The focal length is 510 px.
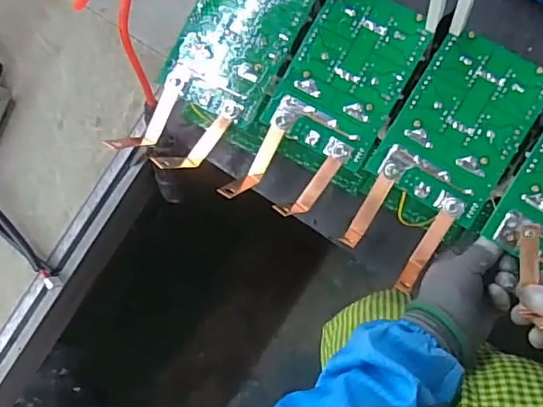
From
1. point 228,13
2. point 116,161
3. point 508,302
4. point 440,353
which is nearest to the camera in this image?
point 440,353

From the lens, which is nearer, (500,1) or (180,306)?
(500,1)

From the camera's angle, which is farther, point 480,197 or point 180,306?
point 180,306

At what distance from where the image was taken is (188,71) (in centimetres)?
52.9

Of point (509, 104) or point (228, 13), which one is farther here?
point (228, 13)

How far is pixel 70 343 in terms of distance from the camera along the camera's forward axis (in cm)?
135.3

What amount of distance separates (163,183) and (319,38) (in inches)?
12.53

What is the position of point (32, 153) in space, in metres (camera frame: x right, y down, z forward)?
(-0.329, -0.069, 0.725)

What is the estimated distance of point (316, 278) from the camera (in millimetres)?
1335

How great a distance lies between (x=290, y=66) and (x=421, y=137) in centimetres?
14.8

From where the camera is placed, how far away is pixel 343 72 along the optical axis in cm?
49.6

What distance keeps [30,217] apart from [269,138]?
0.391 m

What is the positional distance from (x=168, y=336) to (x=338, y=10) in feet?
3.615

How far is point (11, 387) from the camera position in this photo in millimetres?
729

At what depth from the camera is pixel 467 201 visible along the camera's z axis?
18.12 inches

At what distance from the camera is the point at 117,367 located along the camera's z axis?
4.467 ft

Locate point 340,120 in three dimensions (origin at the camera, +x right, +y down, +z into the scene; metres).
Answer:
(0.068, -0.082, 0.494)

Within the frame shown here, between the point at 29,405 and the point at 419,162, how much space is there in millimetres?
1189

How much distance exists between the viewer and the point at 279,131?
0.508m

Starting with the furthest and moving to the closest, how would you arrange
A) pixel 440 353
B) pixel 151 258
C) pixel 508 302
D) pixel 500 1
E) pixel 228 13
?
pixel 151 258 → pixel 500 1 → pixel 228 13 → pixel 508 302 → pixel 440 353

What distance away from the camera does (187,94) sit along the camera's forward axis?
1.734 ft

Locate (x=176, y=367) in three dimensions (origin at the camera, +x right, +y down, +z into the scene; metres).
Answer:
(-0.257, 0.449, 1.407)

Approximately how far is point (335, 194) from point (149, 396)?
1017 millimetres
